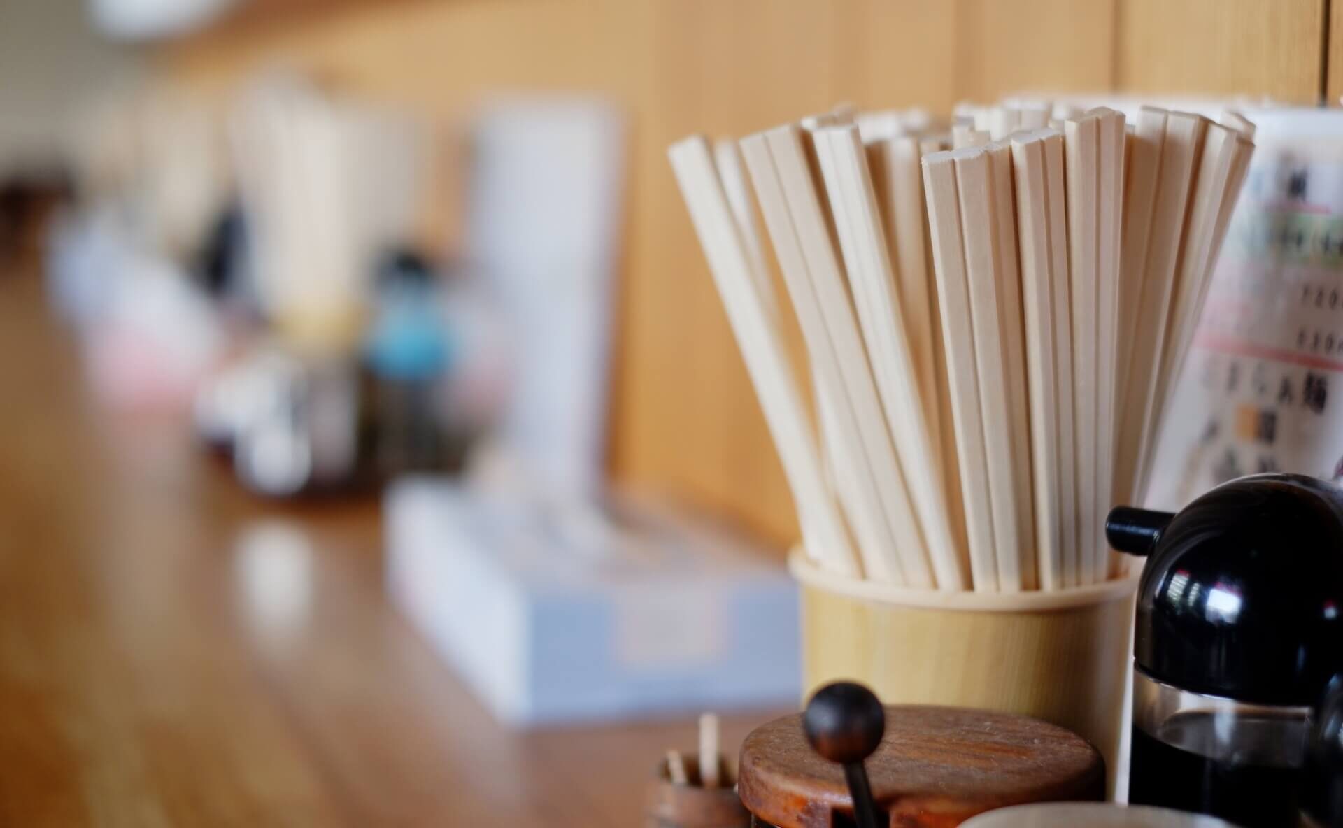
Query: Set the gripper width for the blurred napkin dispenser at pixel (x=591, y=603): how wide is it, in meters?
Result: roughly 0.098 m
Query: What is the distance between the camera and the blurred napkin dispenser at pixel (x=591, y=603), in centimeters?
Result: roughly 96.9 cm
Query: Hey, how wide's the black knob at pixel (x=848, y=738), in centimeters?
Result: roughly 1.7 cm
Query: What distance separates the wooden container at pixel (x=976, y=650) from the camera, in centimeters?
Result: roughly 61.3 cm
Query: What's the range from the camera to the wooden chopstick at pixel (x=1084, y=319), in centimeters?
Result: roughly 58.9 cm
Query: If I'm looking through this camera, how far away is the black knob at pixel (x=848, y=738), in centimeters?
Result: roughly 51.4 cm
